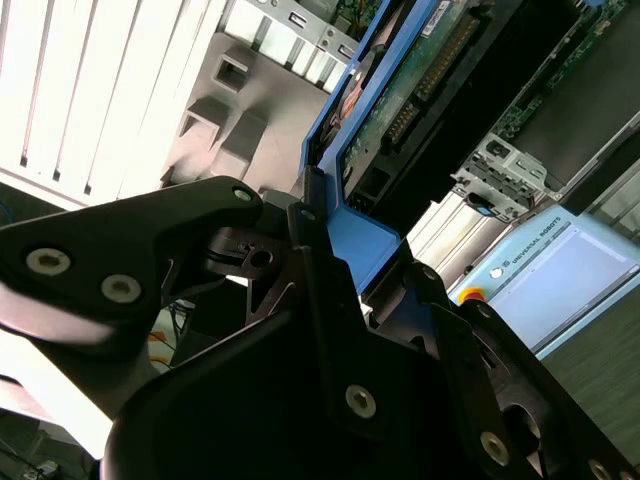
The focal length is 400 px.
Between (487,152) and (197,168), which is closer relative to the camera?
(487,152)

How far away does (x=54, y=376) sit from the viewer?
0.066m

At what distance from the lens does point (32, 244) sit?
0.228 feet

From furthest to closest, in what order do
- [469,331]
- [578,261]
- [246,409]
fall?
[578,261] > [469,331] > [246,409]

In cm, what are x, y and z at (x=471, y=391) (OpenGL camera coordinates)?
(3.2, -3.2, -8.2)

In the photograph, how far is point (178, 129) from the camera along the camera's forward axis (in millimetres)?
424

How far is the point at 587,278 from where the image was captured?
0.544 m

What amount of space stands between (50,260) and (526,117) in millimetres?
489

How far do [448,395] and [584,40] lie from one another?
1.520ft

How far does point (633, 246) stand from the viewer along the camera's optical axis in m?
0.522

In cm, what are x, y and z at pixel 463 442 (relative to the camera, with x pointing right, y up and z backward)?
(2.6, -3.6, -7.0)

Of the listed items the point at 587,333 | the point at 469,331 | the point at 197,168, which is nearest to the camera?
the point at 469,331

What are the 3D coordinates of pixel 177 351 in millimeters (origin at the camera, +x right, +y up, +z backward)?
(-487, -391, -1353)

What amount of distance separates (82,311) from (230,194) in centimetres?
5.4

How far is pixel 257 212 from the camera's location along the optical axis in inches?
4.44

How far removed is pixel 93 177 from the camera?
1.666ft

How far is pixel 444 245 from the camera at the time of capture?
1.826 ft

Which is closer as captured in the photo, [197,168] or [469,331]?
[469,331]

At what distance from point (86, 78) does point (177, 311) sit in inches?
48.35

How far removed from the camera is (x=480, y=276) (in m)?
0.531

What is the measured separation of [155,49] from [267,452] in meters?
0.466

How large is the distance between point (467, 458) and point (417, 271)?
2.73 inches

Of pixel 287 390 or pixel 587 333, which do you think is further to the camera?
pixel 587 333
